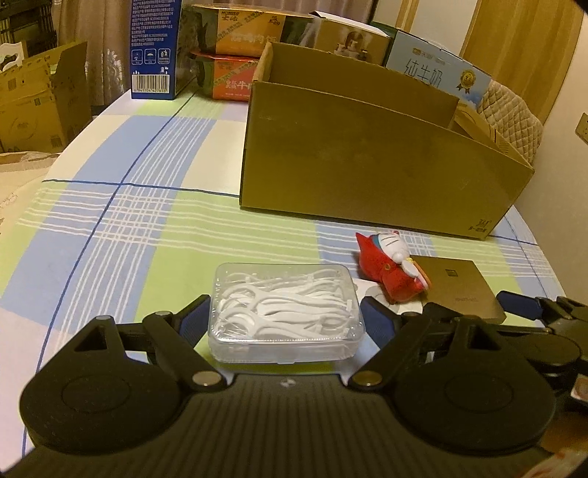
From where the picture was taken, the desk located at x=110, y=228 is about 218mm away.
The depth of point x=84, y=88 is 769mm.
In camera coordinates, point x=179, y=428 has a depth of 42mm.
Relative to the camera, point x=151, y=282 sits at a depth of 193mm.
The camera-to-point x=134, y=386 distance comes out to 50mm.
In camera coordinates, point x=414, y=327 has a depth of 84mm.
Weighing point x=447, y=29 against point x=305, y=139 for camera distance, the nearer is point x=305, y=139.
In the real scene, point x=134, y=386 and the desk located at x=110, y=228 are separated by 215mm, point to point.
